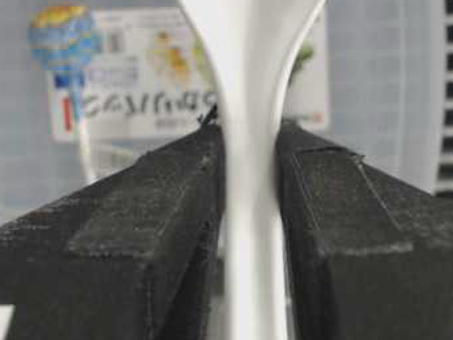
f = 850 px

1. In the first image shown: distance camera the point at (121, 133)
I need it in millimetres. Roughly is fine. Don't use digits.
three hundred fifty-seven millimetres
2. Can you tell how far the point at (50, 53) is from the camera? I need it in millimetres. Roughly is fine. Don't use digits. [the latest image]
three hundred twenty-one millimetres
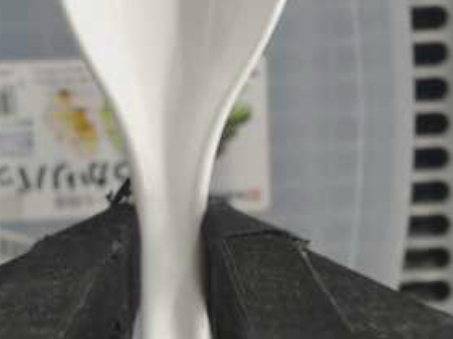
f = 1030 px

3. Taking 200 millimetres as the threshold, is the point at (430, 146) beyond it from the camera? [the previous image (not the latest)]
yes
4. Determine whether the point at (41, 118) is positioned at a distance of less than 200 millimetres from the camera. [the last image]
no
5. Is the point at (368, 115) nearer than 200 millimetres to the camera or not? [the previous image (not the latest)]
no
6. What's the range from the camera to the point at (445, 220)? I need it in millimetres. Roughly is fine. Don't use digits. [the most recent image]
four hundred forty-one millimetres
